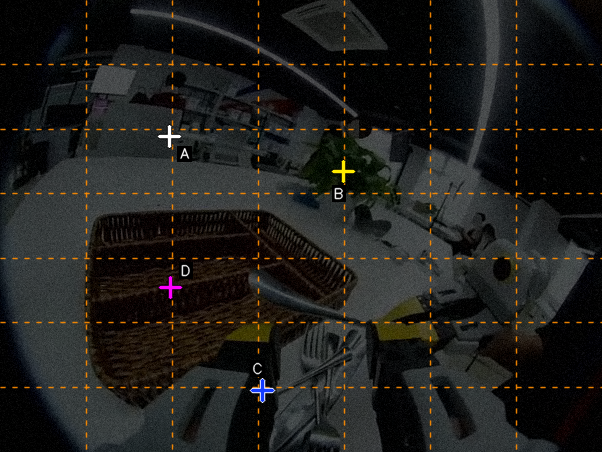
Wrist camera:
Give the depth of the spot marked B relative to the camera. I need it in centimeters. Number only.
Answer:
66.6
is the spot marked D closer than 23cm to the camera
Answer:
Yes
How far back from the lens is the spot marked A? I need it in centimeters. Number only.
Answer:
83.3
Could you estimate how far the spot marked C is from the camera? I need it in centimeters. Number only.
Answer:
5.9
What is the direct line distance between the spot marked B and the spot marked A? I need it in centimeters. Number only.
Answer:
89.0
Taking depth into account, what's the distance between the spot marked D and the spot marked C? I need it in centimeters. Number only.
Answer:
15.6
